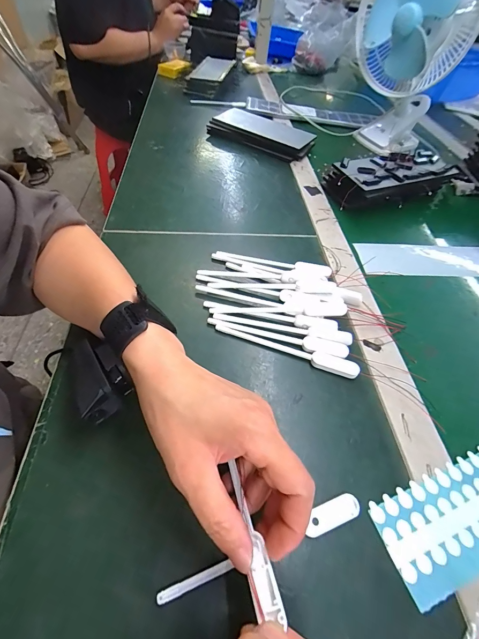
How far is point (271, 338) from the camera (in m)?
0.304
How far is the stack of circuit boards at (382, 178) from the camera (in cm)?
50.6
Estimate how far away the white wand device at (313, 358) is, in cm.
30.2
